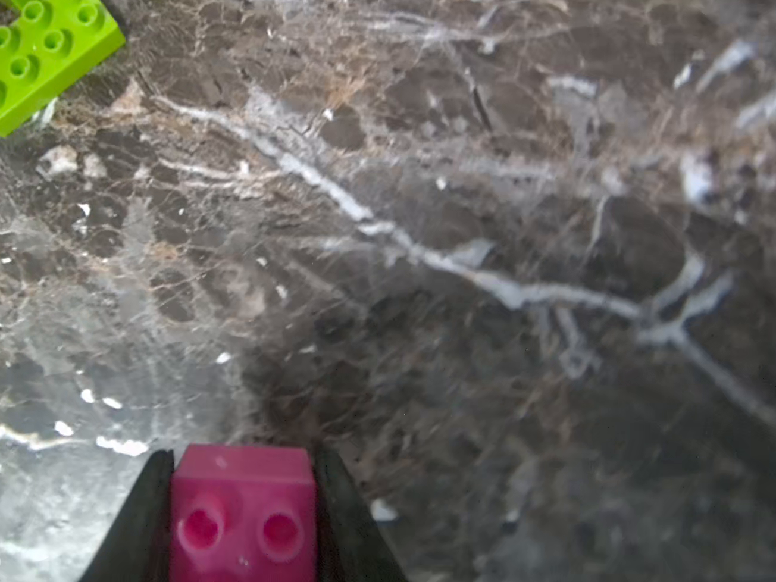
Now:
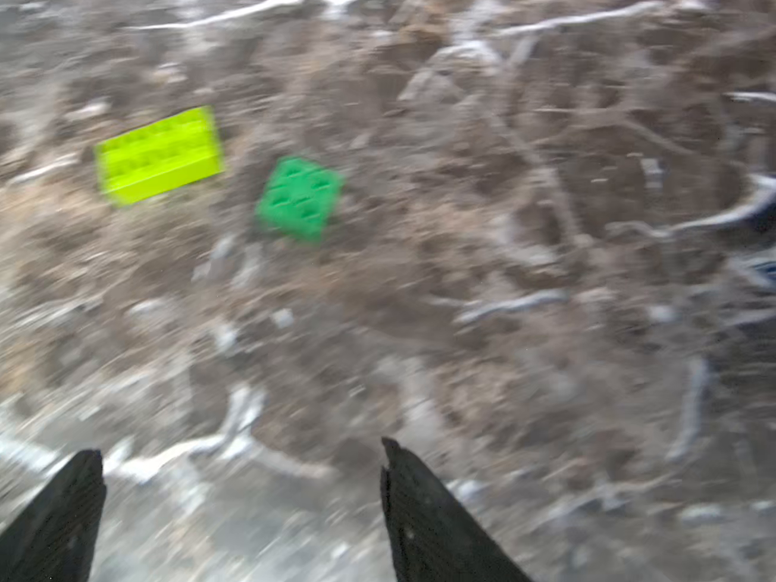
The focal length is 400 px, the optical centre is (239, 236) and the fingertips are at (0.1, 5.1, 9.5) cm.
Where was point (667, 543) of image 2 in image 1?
out of view
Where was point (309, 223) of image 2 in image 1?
out of view
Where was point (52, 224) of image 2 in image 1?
out of view
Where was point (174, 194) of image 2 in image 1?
out of view
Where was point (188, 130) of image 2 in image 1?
out of view
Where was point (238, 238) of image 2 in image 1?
[764, 57]
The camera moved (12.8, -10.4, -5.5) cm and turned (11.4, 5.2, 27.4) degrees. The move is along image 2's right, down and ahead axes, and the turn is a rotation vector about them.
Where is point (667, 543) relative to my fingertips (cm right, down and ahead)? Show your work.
Same point in image 1: out of view, so can't triangulate
Estimated depth ≈ 15.7 cm
Right of the camera ≈ 16.9 cm
Down from the camera ≈ 11.3 cm
From the fingertips = (right, down, depth) − fingertips = (16.9, 11.3, 15.7) − (0.1, 5.1, 9.5) = (16.8, 6.2, 6.2) cm
If I closed now, would that point be between the fingertips? no
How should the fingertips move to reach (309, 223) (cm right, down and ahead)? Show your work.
Same point in image 1: out of view, so can't triangulate
Estimated depth ≈ 20.0 cm
Right of the camera = (x − centre x) × depth / focal length = (309 − 239) × 20.0 / 400 = 3.5 cm
Down from the camera = (y − centre y) × depth / focal length = (223 − 236) × 20.0 / 400 = -0.7 cm
From the fingertips = (right, down, depth) − fingertips = (3.5, -0.7, 20.0) − (0.1, 5.1, 9.5) = (3.4, -5.8, 10.5) cm
If I closed now, would that point be between the fingertips? no
